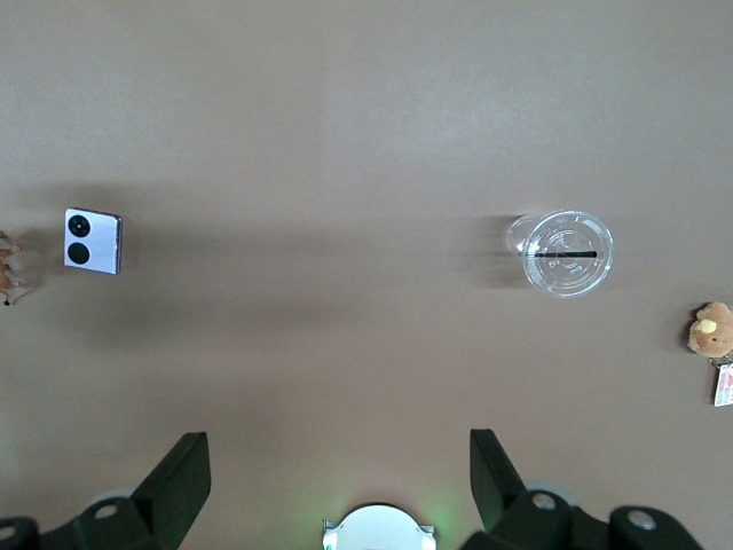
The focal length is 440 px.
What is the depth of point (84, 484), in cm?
74.4
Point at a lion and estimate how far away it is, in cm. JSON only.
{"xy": [2, 273], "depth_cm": 63.9}
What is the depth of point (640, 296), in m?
0.633
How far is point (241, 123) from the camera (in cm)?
59.8
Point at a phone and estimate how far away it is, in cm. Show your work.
Pixel: (93, 241)
Opposite edges: (91, 271), (93, 211)
Span in pixels = √((93 - 91)² + (271 - 211)²) = 60 px
Physical span ≈ 8.7 cm
Distance from the camera = focal length × physical span / span in pixels = 440 × 8.7 / 60 = 63.8 cm
